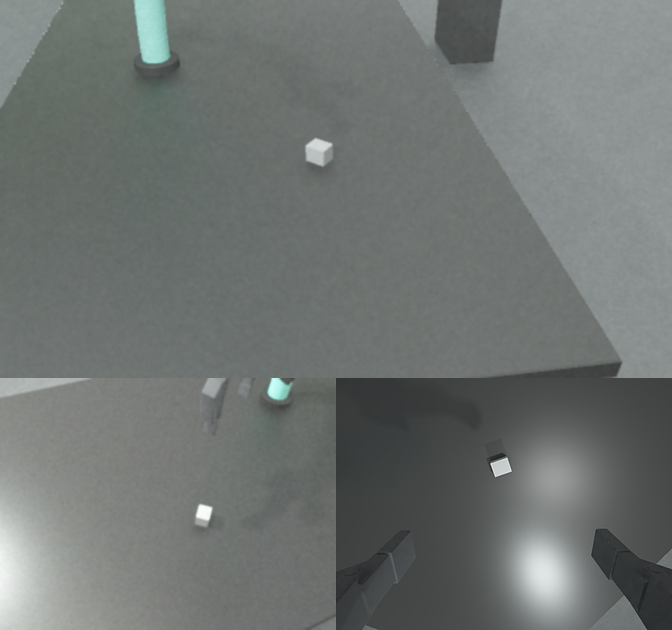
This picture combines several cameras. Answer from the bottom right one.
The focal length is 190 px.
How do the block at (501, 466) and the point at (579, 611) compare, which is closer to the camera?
The block at (501, 466).
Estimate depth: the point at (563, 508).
41.7 centimetres.
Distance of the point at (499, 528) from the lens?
43.1 centimetres.
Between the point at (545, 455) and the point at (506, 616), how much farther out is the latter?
14.3 centimetres.
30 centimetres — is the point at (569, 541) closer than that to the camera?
No.
